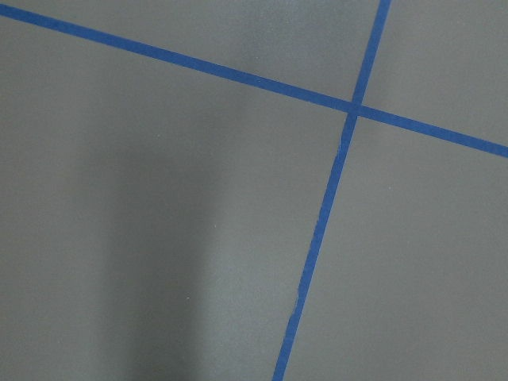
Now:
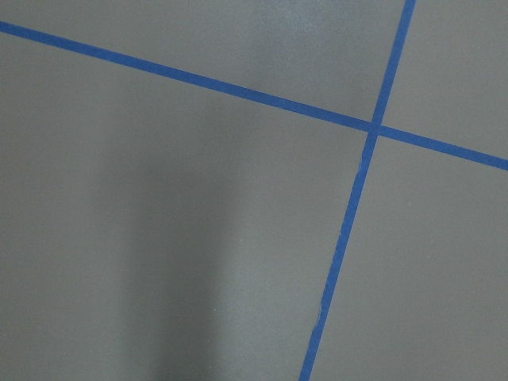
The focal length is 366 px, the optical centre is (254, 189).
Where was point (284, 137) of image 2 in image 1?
[260, 118]
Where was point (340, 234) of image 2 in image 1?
[319, 219]
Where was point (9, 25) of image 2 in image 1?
out of view
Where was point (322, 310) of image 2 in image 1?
[300, 297]
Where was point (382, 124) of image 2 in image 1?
[362, 104]
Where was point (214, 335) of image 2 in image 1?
[188, 324]
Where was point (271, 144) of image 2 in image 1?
[247, 124]
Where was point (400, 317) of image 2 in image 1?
[379, 304]
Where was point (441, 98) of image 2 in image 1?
[424, 77]
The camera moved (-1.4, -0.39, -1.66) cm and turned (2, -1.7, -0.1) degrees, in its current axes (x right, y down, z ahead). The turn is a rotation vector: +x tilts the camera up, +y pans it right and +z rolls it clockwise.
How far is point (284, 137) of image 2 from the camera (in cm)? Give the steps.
Same point in image 1: (260, 118)
Lens distortion: small
Without the rotation = (260, 118) rotated by (-2, 1.7, 0.1) degrees = (271, 131)
Shift in x = 271 − 284 = -13 px
Pixels from centre = 271 − 254 = 17 px
Depth = (focal length × move right − pixels from centre × move ahead) / shift = (366 × (-1.4) − 17 × (-1.66)) / (-13) = (-512.4 − (-28.22)) / (-13) = -484.18 / (-13) = 37.2 cm
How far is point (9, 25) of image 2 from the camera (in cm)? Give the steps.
Same point in image 1: out of view, so can't triangulate
Estimated depth ≈ 35.2 cm
